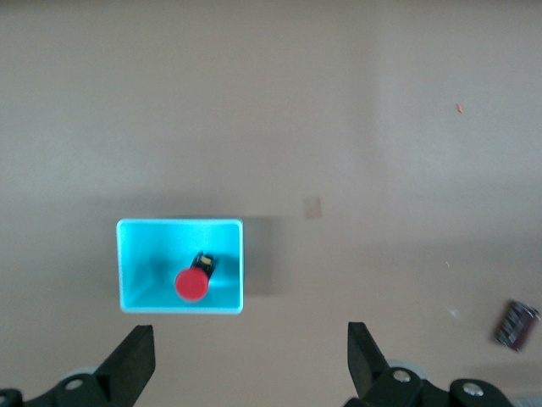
<question>Looking at this photo, what's the depth of the surface at (506, 29)?</question>
<answer>41.1 centimetres</answer>
<question>I want to know how far the surface at (461, 207) is from the camera.</question>
<answer>43.7 centimetres</answer>
<question>Is the surface at (414, 134) less than 70 centimetres from the camera? Reply YES or NO.</question>
<answer>YES</answer>
<question>Tell me how far into the scene the surface at (89, 215) sits, measured from the camera.</question>
<answer>44.4 centimetres</answer>
<question>What's the distance to the surface at (23, 309) from the camera position?</question>
<answer>45.9 centimetres</answer>
<question>What's the distance from my viewpoint to the surface at (454, 129)?</question>
<answer>42.5 centimetres</answer>
<question>camera to the surface at (514, 103) distance pls</question>
<answer>42.1 centimetres</answer>
